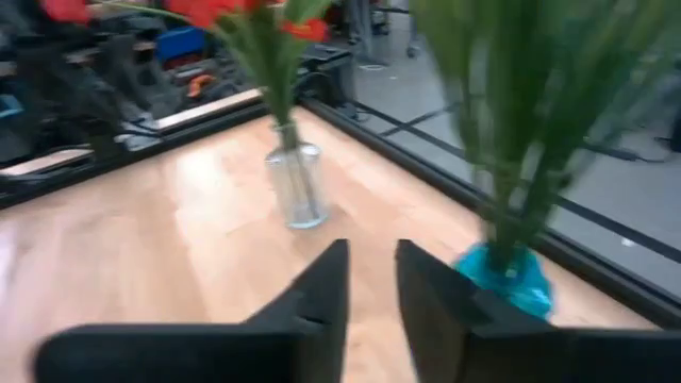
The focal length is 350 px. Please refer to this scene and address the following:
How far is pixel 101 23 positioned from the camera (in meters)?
0.35

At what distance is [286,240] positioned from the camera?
40.4cm

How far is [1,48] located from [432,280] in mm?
418

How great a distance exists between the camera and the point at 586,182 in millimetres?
1686

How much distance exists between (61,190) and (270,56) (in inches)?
20.31

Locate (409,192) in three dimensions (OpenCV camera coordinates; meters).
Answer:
(0.087, -0.002, 0.447)

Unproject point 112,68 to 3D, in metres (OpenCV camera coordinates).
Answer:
(-0.239, -0.130, 0.355)

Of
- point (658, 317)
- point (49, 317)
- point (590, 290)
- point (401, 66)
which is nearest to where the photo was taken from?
point (658, 317)

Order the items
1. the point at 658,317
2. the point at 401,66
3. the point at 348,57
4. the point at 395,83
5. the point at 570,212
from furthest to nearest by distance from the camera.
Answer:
the point at 401,66 > the point at 395,83 > the point at 348,57 > the point at 570,212 > the point at 658,317

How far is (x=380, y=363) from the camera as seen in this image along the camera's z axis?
274 mm

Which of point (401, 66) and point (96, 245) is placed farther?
point (401, 66)

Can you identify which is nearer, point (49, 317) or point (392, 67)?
point (49, 317)

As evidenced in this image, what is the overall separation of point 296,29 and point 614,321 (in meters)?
0.34

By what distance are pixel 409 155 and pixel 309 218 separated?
177 millimetres

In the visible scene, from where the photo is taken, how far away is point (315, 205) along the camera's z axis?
1.330ft

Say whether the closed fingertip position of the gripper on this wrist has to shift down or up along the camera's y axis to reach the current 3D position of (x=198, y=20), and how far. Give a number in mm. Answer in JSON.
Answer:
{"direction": "up", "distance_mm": 137}

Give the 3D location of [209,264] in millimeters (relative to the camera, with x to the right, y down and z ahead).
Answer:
(-150, 80, 388)

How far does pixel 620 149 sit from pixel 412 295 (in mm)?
2323

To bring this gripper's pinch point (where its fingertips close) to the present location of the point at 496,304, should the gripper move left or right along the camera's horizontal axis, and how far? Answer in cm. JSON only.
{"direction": "right", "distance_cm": 1.9}

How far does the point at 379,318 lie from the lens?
0.31m

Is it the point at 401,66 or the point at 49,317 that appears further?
the point at 401,66

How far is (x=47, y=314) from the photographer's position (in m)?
0.36

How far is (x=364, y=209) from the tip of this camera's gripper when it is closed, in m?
0.32

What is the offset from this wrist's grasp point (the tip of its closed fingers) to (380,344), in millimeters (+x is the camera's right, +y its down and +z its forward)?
(22, 108, 178)

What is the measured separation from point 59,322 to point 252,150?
1.154 ft

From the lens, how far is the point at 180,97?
180.1 cm

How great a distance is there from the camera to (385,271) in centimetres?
34.8
